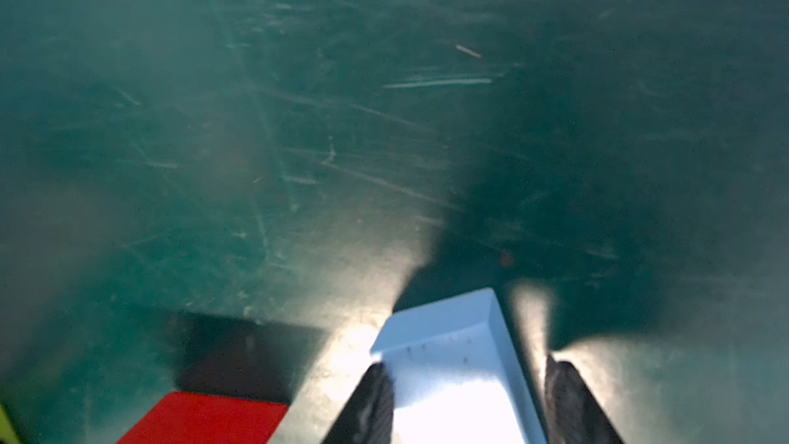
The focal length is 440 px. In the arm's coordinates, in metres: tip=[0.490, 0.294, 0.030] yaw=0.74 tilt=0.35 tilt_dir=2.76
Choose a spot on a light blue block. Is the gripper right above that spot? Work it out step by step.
Light blue block: at (469, 426)
Where the gripper would land: (481, 411)
Offset right in the picture ≈ -0.001 m
Offset up in the picture ≈ 0.000 m
Picture right, in the arm's axes = (cos(yaw), sin(yaw)) = (cos(0.74), sin(0.74)) = (0.738, 0.674)
Picture up, in the arm's axes = (-sin(yaw), cos(yaw)) = (-0.674, 0.738)
Move = offset right × picture right + offset up × picture up = -0.001 × (0.738, 0.674) + 0.000 × (-0.674, 0.738) = (-0.001, -0.001) m
Goal = tip + move = (0.490, 0.294) + (-0.001, -0.001) = (0.489, 0.293) m
Length of the move = √((-0.001)² + (-0.001)²) = 0.001 m
Lined up (within 0.02 m)? 0.001 < 0.02, so yes
